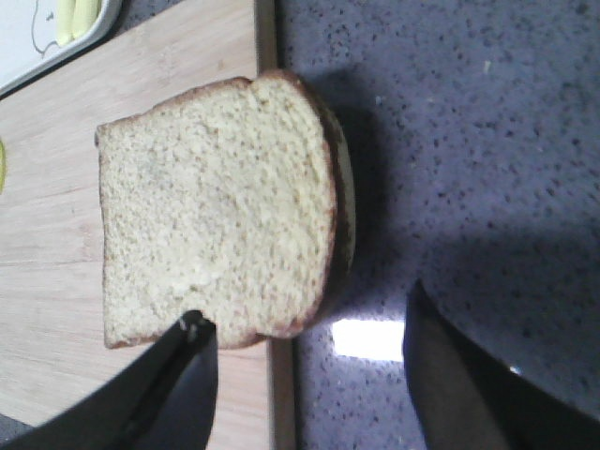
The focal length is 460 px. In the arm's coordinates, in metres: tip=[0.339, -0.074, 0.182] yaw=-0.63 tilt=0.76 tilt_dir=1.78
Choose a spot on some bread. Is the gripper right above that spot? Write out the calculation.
Bread: at (228, 191)
Where the gripper would land: (421, 314)
Offset right in the picture ≈ -0.071 m
Offset up in the picture ≈ 0.051 m
Picture right, in the arm's axes = (cos(yaw), sin(yaw)) = (cos(-0.63), sin(-0.63)) = (0.808, -0.589)
Picture up, in the arm's axes = (-sin(yaw), cos(yaw)) = (0.589, 0.808)
Move = offset right × picture right + offset up × picture up = -0.071 × (0.808, -0.589) + 0.051 × (0.589, 0.808) = (-0.027, 0.083) m
Target = tip + move = (0.339, -0.074) + (-0.027, 0.083) = (0.312, 0.009) m
Distance to move = √((-0.027)² + 0.083²) = 0.087 m
Lined up (within 0.02 m)? 0.087 ≥ 0.02, so no
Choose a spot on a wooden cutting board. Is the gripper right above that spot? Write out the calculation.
Wooden cutting board: at (201, 42)
Where the gripper would land: (421, 314)
Offset right in the picture ≈ -0.102 m
Offset up in the picture ≈ 0.133 m
Picture right, in the arm's axes = (cos(yaw), sin(yaw)) = (cos(-0.63), sin(-0.63)) = (0.808, -0.589)
Picture up, in the arm's axes = (-sin(yaw), cos(yaw)) = (0.589, 0.808)
Move = offset right × picture right + offset up × picture up = -0.102 × (0.808, -0.589) + 0.133 × (0.589, 0.808) = (-0.004, 0.168) m
Target = tip + move = (0.339, -0.074) + (-0.004, 0.168) = (0.335, 0.094) m
Distance to move = √((-0.004)² + 0.168²) = 0.168 m
Lined up (within 0.02 m)? 0.168 ≥ 0.02, so no
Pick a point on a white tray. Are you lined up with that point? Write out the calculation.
White tray: at (30, 51)
Where the gripper would land: (421, 314)
Offset right in the picture ≈ -0.305 m
Offset up in the picture ≈ 0.193 m
Picture right, in the arm's axes = (cos(yaw), sin(yaw)) = (cos(-0.63), sin(-0.63)) = (0.808, -0.589)
Picture up, in the arm's axes = (-sin(yaw), cos(yaw)) = (0.589, 0.808)
Move = offset right × picture right + offset up × picture up = -0.305 × (0.808, -0.589) + 0.193 × (0.589, 0.808) = (-0.133, 0.336) m
Target = tip + move = (0.339, -0.074) + (-0.133, 0.336) = (0.206, 0.262) m
Distance to move = √((-0.133)² + 0.336²) = 0.361 m
Lined up (within 0.02 m)? 0.361 ≥ 0.02, so no
